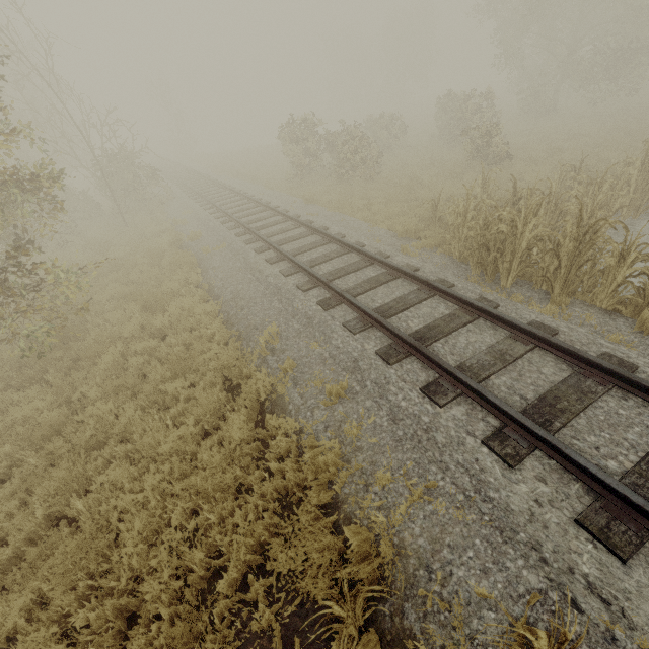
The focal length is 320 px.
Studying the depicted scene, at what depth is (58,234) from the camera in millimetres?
14859

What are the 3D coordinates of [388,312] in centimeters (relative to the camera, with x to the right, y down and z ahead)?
(123, -22, 618)

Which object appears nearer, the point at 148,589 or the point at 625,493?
the point at 625,493

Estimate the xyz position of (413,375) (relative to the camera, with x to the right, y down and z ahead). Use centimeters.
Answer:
(133, 77, 487)

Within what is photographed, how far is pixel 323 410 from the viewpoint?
4.80m

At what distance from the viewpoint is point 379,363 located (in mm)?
5184

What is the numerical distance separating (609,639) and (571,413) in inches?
82.7

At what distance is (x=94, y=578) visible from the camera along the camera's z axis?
385cm

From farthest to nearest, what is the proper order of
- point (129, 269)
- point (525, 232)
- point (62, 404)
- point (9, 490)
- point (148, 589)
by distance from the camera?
point (129, 269), point (62, 404), point (525, 232), point (9, 490), point (148, 589)

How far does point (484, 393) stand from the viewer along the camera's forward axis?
13.5ft

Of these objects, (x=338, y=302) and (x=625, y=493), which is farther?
(x=338, y=302)

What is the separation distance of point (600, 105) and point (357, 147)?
21.3 meters

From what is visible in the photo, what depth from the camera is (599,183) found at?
25.8 feet

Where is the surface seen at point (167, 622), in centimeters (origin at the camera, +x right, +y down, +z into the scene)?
(-160, 305, 332)

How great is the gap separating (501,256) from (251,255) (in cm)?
665

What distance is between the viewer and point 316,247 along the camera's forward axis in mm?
9430

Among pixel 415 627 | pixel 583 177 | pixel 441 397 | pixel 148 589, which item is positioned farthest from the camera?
pixel 583 177

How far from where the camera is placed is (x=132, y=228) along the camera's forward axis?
52.2 feet

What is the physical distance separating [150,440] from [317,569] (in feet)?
9.93

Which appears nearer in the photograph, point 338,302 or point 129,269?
point 338,302

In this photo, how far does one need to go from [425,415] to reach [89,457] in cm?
502

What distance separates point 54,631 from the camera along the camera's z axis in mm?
3154
